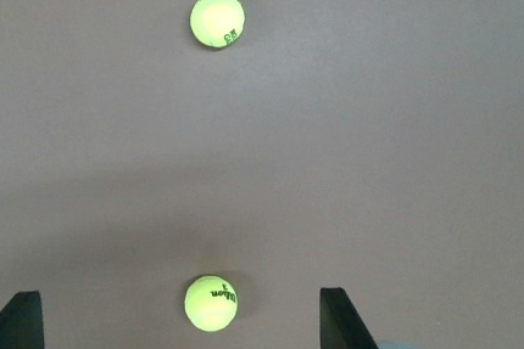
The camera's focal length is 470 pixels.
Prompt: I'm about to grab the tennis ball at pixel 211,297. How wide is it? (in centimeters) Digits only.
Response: 6.4

